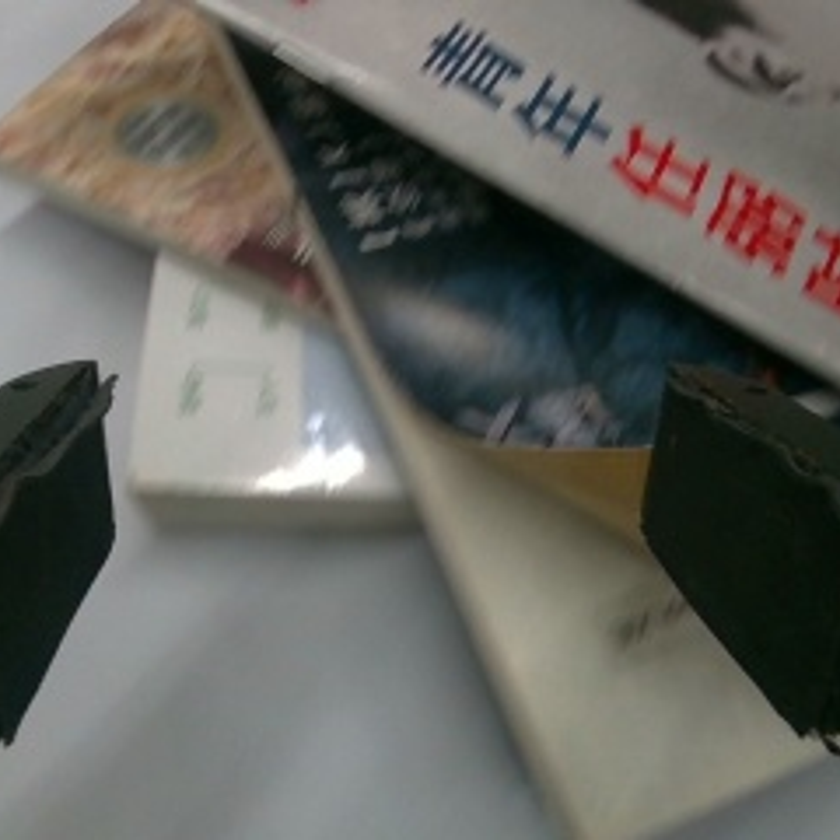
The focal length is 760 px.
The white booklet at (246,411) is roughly 4.5 centimeters across.
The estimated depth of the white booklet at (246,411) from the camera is 14.7 centimeters.
